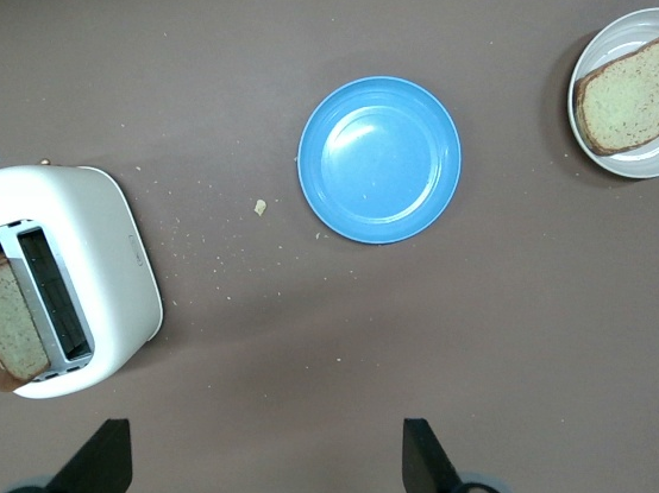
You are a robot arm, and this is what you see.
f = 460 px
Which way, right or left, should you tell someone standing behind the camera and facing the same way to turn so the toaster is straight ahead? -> left
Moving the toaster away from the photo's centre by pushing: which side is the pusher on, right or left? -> right
